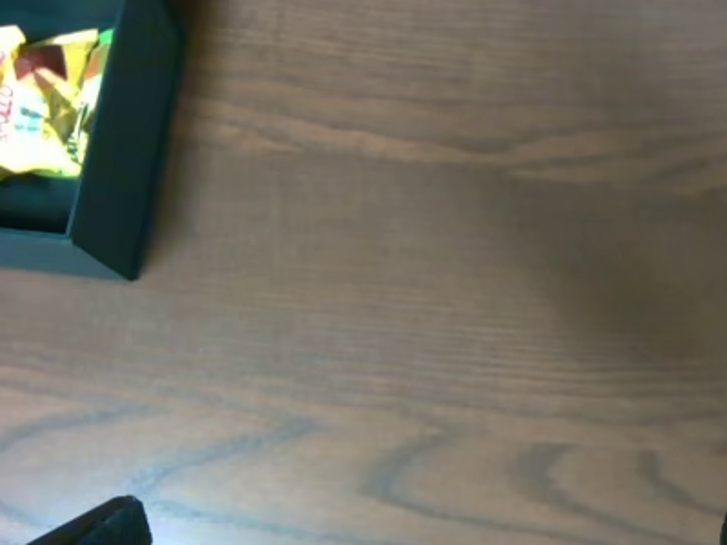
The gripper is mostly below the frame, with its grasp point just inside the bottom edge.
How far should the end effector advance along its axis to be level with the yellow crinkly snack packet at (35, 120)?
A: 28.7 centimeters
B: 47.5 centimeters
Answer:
A
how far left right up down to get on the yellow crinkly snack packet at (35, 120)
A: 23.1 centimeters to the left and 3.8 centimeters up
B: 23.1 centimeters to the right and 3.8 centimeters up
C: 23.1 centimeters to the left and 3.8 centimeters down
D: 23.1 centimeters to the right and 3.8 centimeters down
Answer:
A
